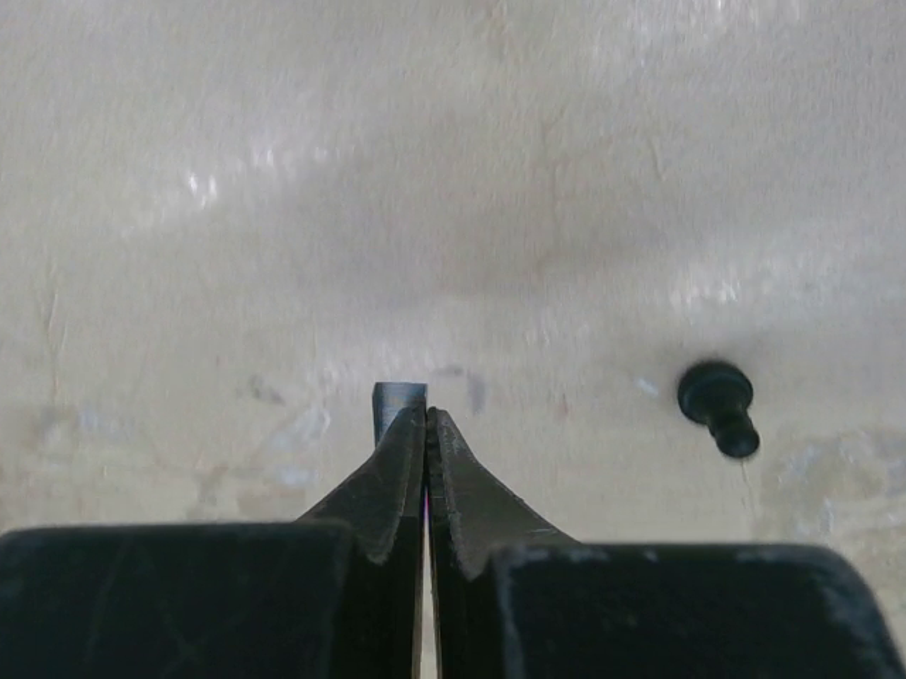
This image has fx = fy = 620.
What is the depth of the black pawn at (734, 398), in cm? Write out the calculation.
True size ≈ 1.8 cm
Edge pixels: (707, 425), (750, 383)
Size in pixels = √((750 - 707)² + (425 - 383)²) = 60 px
Distance from the camera = focal length · true size / size in pixels = 620 · 1.8 / 60 = 18.6 cm
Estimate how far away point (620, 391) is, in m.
0.193
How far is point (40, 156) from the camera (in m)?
0.184
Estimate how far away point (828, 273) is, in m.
0.169
